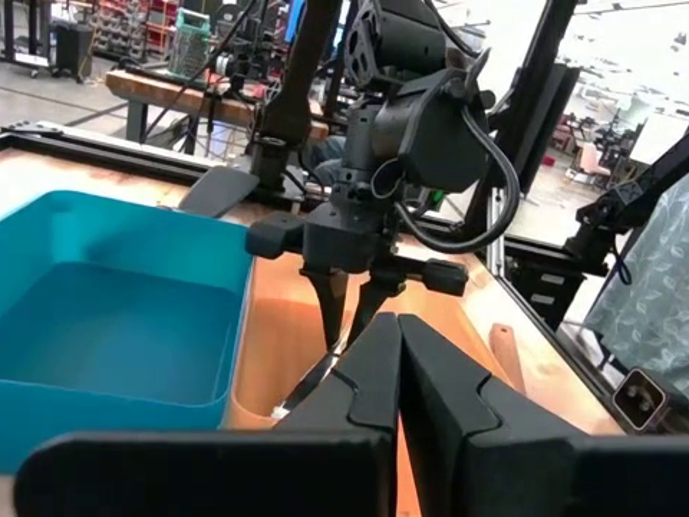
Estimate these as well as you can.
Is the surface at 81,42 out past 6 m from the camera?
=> Nope.
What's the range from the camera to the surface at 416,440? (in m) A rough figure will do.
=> 0.08 m.
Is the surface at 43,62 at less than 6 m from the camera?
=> Yep.
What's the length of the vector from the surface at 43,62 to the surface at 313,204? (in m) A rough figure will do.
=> 4.18 m.
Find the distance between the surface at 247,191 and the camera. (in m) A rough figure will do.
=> 0.68 m.
